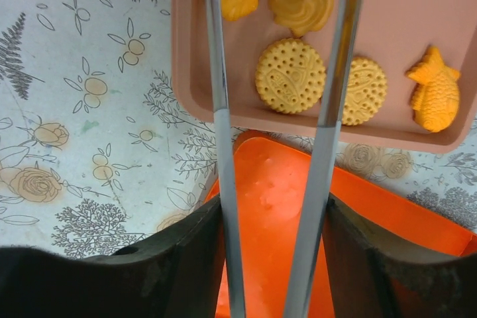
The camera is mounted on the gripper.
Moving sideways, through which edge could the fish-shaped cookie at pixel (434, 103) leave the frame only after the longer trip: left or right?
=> Left
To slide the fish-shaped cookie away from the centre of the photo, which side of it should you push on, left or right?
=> Left
